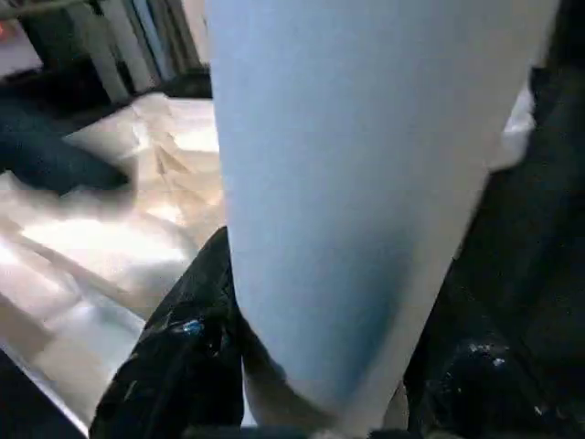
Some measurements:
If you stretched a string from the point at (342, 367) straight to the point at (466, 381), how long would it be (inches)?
About 0.9 inches.
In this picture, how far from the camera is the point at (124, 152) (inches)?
About 19.4 inches.
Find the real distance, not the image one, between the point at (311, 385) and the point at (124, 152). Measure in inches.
About 19.5 inches.
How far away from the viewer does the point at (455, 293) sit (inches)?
About 3.0 inches.
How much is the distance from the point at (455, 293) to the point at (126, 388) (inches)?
About 2.6 inches.
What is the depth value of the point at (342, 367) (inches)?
About 2.7 inches.
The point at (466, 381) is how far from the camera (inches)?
About 2.5 inches.
